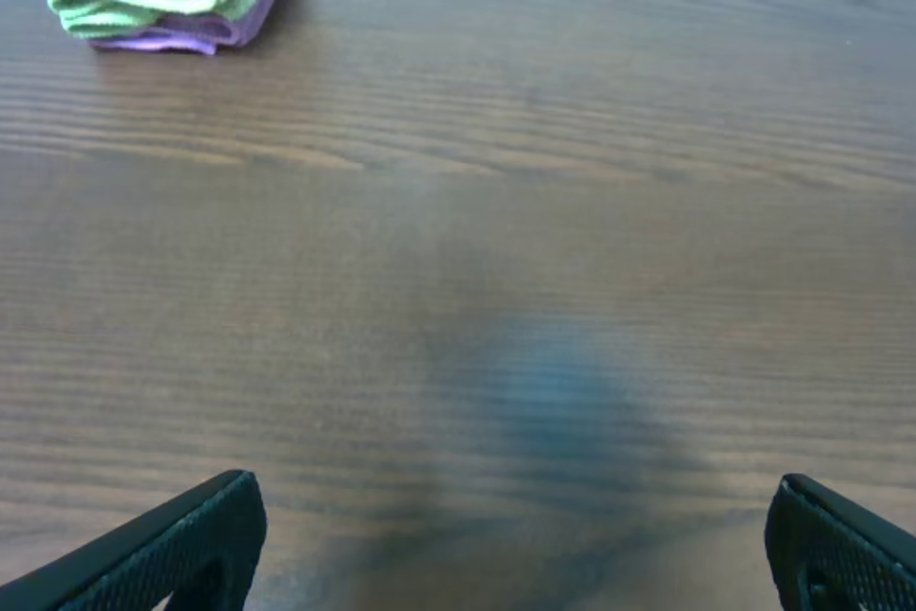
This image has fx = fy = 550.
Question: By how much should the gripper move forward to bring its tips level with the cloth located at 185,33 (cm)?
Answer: ~28.9 centimetres

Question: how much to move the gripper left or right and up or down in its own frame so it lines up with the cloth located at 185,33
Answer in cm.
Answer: left: 19.3 centimetres / up: 7.5 centimetres

